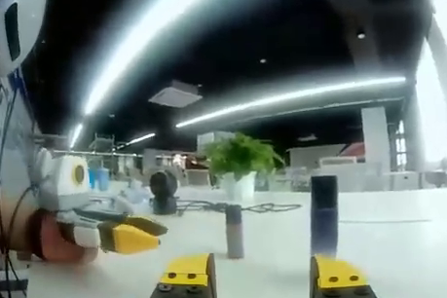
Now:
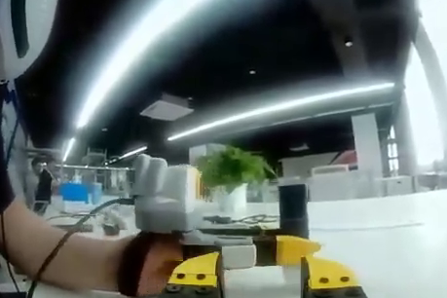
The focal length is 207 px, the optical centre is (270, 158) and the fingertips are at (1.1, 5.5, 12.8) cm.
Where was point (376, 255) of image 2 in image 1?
[382, 249]
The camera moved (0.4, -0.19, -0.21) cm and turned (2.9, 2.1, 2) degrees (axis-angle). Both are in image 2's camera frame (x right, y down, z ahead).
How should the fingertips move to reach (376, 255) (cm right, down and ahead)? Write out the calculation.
Match in image 1: (382, 249)
Lens distortion: too large to triangulate
Estimated depth ~ 25.9 cm
Right of the camera ~ 16.0 cm
Down from the camera ~ 14.7 cm
Offset = (right, down, depth) - fingertips = (16.0, 14.7, 25.9) - (1.1, 5.5, 12.8) = (14.9, 9.2, 13.1) cm
Between the fingers? no
